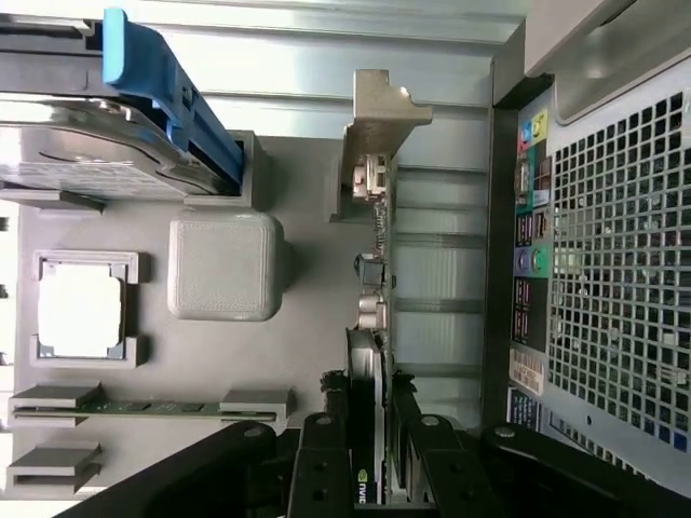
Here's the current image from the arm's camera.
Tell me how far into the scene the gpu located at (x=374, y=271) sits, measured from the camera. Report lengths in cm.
15.4cm
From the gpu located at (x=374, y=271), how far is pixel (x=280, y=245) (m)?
0.046m
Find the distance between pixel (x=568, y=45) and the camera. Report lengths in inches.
7.0in
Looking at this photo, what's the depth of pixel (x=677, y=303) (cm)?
13.1cm
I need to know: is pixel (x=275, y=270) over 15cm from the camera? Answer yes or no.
No
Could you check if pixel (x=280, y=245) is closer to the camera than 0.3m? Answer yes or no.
Yes
